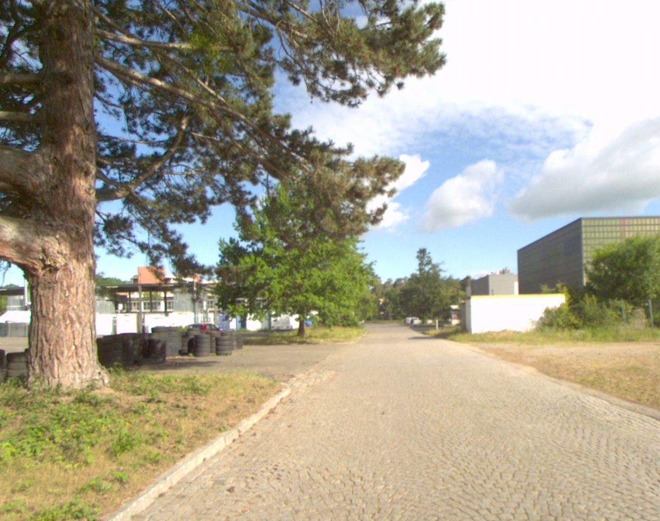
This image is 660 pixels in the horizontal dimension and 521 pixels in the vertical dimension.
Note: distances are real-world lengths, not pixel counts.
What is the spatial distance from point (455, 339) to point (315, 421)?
23.6 meters

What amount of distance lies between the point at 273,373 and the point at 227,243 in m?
20.8

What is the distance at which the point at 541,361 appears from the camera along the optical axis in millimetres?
15458

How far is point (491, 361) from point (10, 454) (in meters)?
13.6

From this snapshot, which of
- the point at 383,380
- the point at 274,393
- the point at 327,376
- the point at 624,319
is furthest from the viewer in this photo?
the point at 624,319

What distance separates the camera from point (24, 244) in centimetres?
791

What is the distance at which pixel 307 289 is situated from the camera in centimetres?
3384

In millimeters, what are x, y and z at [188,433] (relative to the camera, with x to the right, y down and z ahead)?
(-1878, 2364, 6720)

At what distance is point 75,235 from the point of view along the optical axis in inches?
336

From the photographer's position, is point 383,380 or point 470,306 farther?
point 470,306

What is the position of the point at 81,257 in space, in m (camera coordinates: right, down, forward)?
(-3.87, 0.01, 8.37)

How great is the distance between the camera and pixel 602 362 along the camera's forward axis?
47.4 feet

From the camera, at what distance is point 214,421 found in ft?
24.9

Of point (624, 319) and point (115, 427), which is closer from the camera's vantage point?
point (115, 427)

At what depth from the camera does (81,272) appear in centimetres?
838

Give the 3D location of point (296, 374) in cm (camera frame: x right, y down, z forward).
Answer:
(-90, 337, 1443)

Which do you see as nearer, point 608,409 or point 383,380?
point 608,409

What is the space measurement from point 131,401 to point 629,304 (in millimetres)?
30011

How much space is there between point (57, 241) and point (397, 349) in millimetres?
17364

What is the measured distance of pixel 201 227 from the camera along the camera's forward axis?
645 inches

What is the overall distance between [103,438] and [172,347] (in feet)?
51.4

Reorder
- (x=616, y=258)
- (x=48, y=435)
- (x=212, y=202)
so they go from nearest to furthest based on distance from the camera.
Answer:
(x=48, y=435) < (x=212, y=202) < (x=616, y=258)

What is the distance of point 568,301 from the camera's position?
103ft
